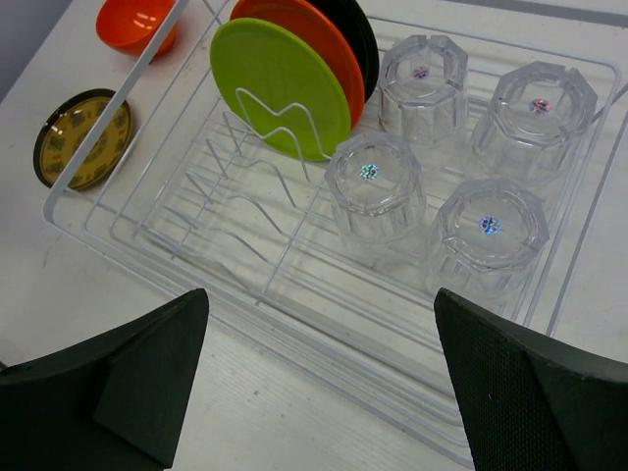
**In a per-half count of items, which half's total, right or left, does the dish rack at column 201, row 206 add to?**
left

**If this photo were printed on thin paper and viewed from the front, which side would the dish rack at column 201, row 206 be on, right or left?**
left

